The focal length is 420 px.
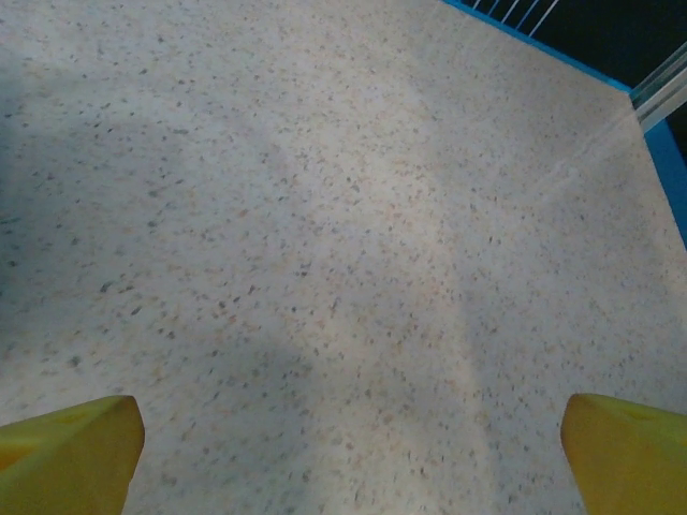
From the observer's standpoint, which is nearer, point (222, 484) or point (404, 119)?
point (222, 484)

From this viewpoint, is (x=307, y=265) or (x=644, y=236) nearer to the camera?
(x=307, y=265)

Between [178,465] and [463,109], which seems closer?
[178,465]

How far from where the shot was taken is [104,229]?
0.185 meters

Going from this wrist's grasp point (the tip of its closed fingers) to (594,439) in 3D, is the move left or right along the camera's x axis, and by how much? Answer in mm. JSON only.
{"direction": "right", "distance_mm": 48}

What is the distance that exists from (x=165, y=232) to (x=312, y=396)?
0.331 feet

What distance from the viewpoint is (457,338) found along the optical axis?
0.226m

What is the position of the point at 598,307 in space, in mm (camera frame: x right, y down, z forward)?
(170, 31, 280)

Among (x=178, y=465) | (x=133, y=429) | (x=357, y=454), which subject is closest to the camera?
(x=133, y=429)

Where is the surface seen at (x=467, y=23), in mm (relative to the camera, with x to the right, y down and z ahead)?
(122, -238, 414)

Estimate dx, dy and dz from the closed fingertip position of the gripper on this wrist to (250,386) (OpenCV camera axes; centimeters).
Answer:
(-4.1, 1.8, 8.3)

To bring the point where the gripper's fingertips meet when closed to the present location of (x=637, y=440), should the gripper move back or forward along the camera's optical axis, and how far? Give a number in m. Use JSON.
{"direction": "back", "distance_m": 0.022}

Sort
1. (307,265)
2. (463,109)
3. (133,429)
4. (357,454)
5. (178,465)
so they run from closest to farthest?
(133,429) → (178,465) → (357,454) → (307,265) → (463,109)

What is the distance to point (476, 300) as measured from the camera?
9.58 inches

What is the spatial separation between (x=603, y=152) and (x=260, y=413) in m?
0.385

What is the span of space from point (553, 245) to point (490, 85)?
16.5 cm

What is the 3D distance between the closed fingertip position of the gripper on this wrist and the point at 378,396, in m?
0.105

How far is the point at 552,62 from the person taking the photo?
1.449 feet

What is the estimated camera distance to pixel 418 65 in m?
0.342

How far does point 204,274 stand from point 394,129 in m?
0.171

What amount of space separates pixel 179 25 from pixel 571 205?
308 mm

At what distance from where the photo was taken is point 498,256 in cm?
26.8

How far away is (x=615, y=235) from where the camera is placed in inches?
12.92

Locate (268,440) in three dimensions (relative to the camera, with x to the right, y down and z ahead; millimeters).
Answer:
(-31, 72, 168)

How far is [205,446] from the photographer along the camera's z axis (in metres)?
0.159

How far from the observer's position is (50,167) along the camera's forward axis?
190mm

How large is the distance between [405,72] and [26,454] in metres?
0.335
